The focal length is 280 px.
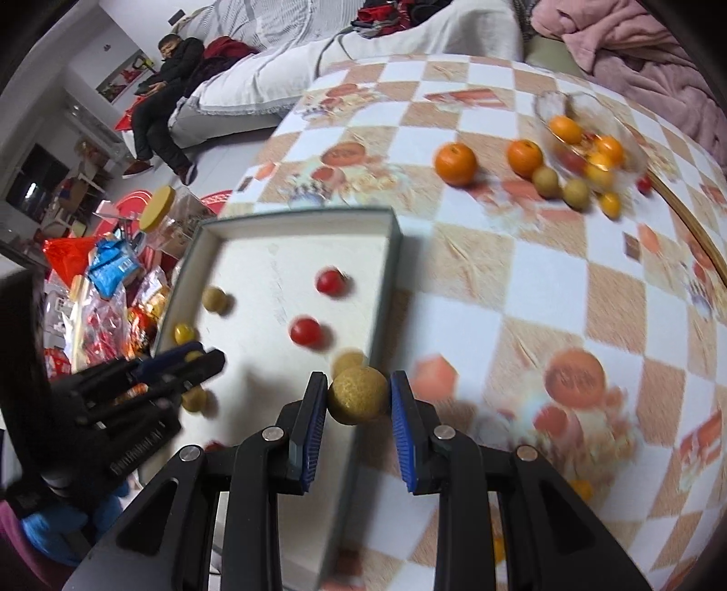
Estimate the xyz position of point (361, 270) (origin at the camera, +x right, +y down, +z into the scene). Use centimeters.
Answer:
(0.4, -3.1, 21.5)

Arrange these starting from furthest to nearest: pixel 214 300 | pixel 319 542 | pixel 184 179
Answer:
pixel 184 179 → pixel 214 300 → pixel 319 542

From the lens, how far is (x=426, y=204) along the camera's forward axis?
0.721ft

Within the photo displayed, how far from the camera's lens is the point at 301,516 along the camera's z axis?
165 mm

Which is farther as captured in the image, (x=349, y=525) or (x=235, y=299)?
(x=235, y=299)

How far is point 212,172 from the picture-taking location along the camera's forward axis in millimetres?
1395

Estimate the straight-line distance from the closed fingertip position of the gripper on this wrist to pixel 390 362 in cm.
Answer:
6.4

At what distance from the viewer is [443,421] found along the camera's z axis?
0.165 m

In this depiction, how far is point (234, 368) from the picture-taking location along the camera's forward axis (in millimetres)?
221

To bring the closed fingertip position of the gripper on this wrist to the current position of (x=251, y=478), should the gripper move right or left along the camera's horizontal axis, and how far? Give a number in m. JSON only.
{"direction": "left", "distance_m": 0.028}

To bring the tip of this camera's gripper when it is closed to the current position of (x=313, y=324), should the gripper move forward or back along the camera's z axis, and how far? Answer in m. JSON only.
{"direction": "forward", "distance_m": 0.064}

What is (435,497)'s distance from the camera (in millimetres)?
149

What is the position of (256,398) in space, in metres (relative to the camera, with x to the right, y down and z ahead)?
(-0.080, 0.070, 0.205)

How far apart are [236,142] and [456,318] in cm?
184.6

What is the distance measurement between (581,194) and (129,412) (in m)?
0.337

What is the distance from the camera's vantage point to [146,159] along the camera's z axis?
49.71 inches

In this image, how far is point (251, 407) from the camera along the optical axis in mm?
204

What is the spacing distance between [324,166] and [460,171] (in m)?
0.150

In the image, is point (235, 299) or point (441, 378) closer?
point (441, 378)

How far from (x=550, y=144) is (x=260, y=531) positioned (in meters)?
0.292

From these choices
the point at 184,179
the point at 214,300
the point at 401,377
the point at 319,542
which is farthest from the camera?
the point at 184,179

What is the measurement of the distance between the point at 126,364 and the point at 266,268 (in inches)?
5.83

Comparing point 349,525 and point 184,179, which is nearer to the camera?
point 349,525

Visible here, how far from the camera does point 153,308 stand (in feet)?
1.519

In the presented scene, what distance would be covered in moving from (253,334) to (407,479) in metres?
0.187

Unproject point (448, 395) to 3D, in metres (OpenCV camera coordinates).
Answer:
(0.060, 0.056, 0.170)

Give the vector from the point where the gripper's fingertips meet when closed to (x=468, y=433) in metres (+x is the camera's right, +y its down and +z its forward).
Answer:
(0.071, 0.043, 0.028)
